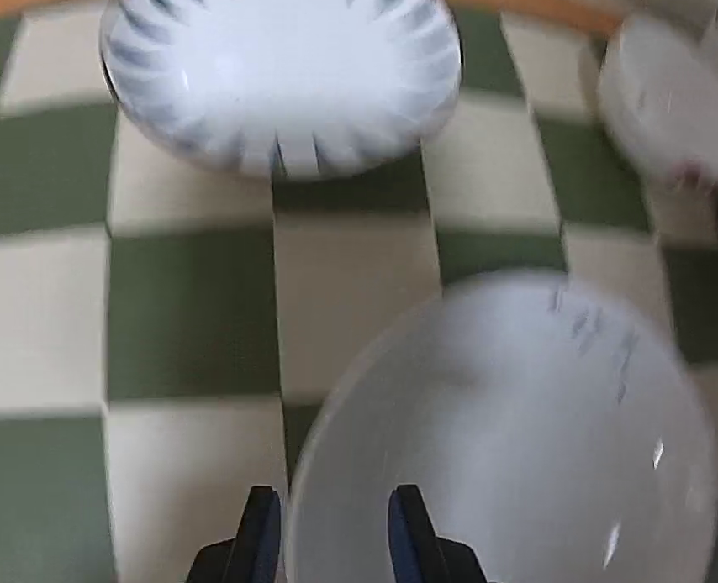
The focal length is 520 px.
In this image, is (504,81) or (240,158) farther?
(504,81)

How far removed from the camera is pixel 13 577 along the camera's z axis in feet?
0.525

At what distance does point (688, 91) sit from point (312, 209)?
0.254 m

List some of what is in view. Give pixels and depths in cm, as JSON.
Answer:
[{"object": "white flower-printed plate", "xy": [511, 467], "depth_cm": 20.8}, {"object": "green-checked table", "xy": [192, 333], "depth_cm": 20.9}, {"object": "striped plate", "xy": [282, 47], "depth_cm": 25.0}]

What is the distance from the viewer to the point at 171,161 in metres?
0.229

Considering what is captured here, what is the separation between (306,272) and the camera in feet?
0.745

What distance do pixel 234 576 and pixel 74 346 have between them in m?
0.160

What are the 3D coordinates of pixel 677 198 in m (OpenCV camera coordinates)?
(0.215, -0.070, 0.299)

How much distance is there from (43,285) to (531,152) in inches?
10.25

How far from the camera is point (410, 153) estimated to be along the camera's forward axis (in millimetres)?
257

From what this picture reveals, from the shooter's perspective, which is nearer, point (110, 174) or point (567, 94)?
point (110, 174)

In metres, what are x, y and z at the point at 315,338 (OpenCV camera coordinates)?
(-0.018, 0.020, 0.220)

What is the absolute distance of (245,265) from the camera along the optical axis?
22.2 cm

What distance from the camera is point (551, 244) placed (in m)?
0.261

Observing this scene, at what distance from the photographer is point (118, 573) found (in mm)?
172

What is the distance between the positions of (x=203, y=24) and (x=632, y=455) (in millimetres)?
305

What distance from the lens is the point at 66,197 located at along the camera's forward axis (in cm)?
21.3

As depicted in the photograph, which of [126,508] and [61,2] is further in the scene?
[61,2]
